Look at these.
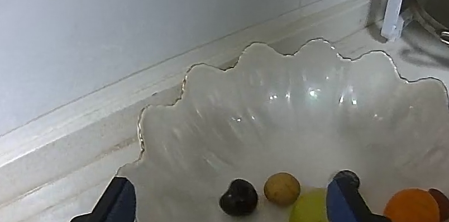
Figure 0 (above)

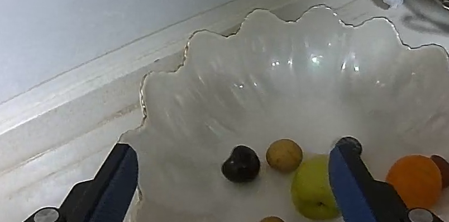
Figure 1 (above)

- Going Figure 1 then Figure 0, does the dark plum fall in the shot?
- Yes.
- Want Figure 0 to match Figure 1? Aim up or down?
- Down.
